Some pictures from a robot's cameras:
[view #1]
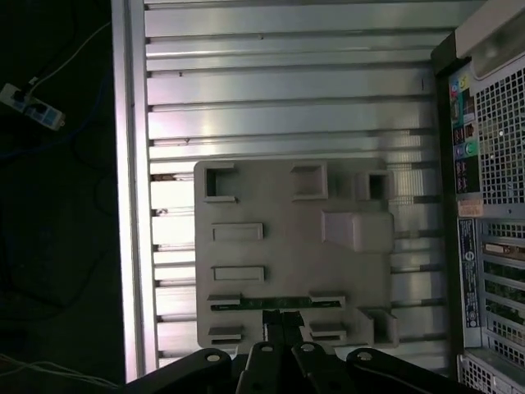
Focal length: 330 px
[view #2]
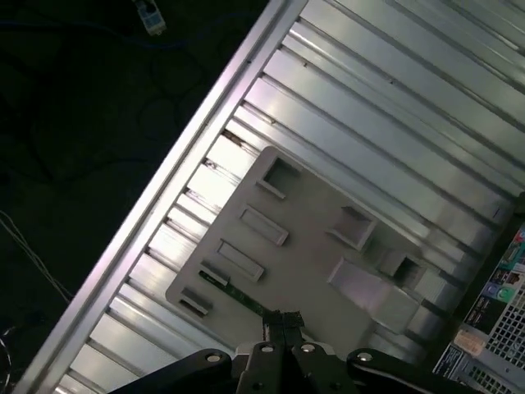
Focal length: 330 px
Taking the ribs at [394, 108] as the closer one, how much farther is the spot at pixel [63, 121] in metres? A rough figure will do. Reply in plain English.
Estimated 0.79 m.
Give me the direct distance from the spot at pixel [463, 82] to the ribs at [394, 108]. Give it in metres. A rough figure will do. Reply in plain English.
0.09 m or so.
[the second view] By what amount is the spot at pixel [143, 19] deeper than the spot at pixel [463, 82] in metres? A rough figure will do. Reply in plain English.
It's 0.78 m deeper.
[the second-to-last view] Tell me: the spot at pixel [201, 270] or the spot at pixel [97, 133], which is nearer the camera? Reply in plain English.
The spot at pixel [201, 270].
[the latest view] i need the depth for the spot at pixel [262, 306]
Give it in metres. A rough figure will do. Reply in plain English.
It's roughly 0.36 m from the lens.
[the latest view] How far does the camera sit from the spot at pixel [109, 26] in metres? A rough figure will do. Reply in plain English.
Somewhere near 1.17 m.
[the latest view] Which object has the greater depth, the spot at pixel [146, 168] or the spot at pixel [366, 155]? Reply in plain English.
The spot at pixel [146, 168] is deeper.
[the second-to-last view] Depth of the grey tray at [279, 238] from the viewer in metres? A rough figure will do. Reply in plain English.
0.36 m.
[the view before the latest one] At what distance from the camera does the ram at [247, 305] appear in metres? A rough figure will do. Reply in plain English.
I'd estimate 0.35 m.
